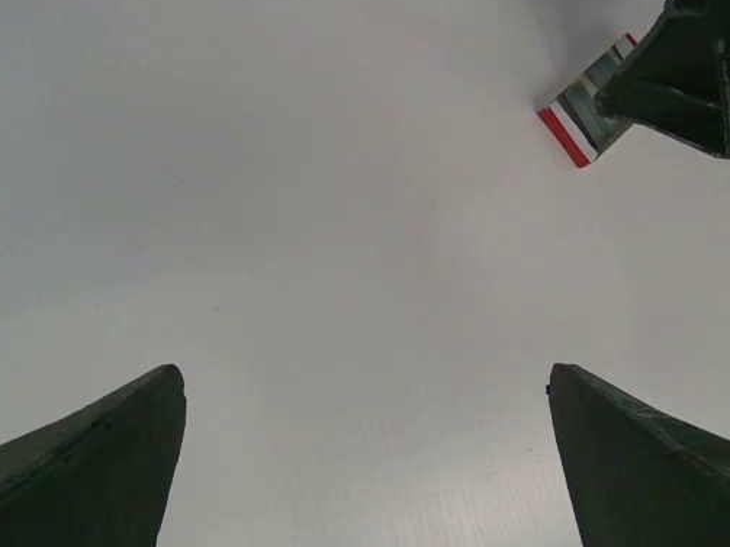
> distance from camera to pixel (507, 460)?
301mm
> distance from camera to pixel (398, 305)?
294mm
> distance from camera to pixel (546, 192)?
317mm
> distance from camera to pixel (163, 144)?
274mm
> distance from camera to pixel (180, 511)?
263mm
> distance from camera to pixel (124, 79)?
273mm
